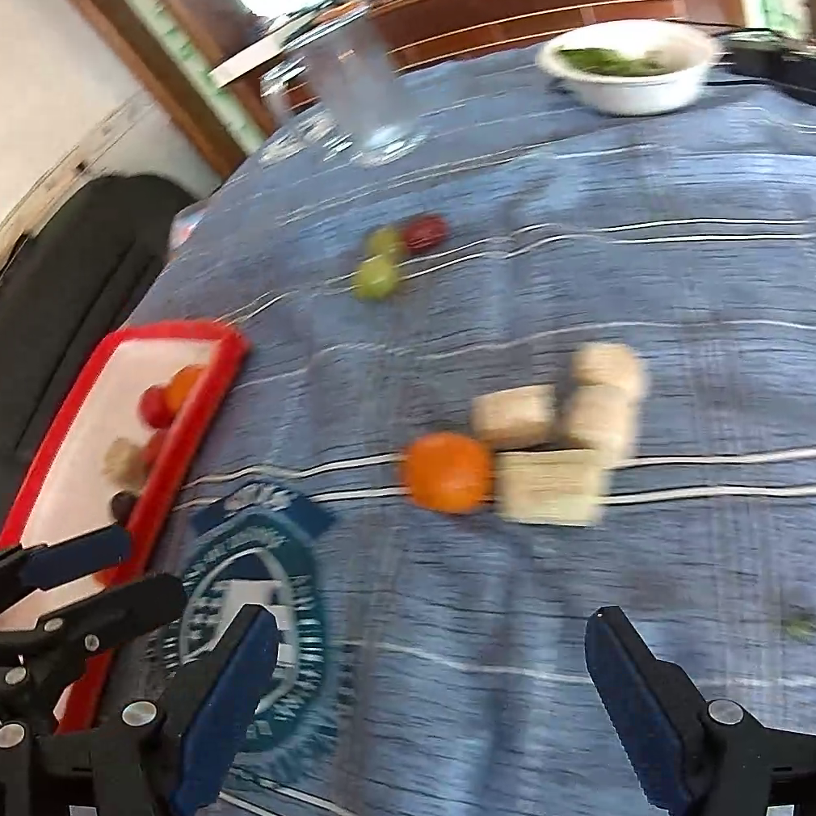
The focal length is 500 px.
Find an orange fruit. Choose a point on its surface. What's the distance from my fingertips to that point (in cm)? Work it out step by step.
Where the fingertips would meet: at (431, 616), depth ~ 12.9 cm
Orange fruit: at (444, 465), depth ~ 18.5 cm
Ahead = object depth - fingertip depth = 18.5 - 12.9 = 5.6 cm
Right of the fingertips ~ 0.5 cm
Down from the fingertips ~ -4.2 cm
Total distance = sqrt(ahead**2 + right**2 + down**2) = sqrt(5.6**2 + 0.5**2 + (-4.2)**2) = 7.0 cm
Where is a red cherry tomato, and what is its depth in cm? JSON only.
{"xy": [153, 407], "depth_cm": 29.6}
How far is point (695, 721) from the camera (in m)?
0.068
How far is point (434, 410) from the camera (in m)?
0.232
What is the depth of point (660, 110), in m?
0.275
